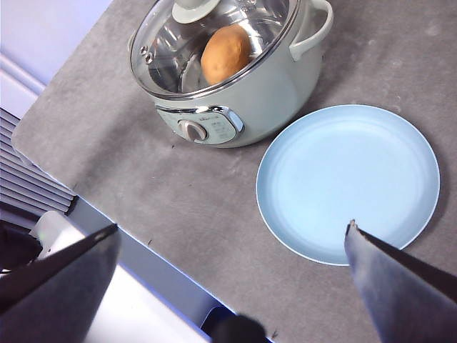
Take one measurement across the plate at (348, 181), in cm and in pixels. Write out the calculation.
Physical size ≈ 19.9 cm
Edges: (259, 210), (435, 156)
Size in pixels = √((435 − 259)² + (210 − 156)²) = 184 px
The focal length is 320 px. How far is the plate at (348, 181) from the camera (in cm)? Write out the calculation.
Depth = focal length × physical size / size in pixels = 320 × 19.9 / 184 = 34.6 cm
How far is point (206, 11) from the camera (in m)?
0.38
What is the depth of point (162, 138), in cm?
54.9
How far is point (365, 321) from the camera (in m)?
0.32
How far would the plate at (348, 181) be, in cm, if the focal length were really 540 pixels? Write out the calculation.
Depth = focal length × physical size / size in pixels = 540 × 19.9 / 184 = 58.4 cm
